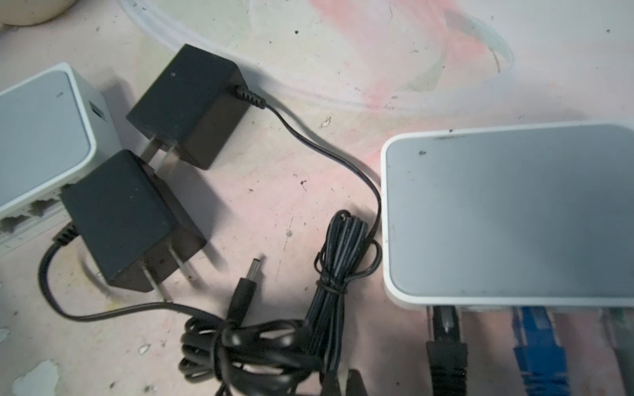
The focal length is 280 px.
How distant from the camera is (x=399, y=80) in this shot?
0.17 metres

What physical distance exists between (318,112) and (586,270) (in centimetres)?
14.0

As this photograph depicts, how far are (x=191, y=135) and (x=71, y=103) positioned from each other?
0.07 m

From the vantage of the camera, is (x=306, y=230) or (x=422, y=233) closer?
(x=422, y=233)

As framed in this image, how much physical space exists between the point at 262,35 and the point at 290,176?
101 millimetres

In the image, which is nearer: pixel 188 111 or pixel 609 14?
pixel 188 111

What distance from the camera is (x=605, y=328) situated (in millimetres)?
89

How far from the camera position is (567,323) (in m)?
0.11

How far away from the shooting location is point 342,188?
147mm

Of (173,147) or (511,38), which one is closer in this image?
(173,147)

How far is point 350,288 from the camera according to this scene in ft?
0.41

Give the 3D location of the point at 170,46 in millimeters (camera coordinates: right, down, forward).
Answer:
(-95, -92, 204)

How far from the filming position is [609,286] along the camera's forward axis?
0.286ft

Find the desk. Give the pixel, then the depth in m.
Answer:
[366,67], 0.177 m

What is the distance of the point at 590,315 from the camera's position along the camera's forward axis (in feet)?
0.35

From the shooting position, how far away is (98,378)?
12.7 cm

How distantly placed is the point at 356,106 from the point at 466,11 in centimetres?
10.0

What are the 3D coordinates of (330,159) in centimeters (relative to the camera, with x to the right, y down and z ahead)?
(0.8, -1.8, 15.5)
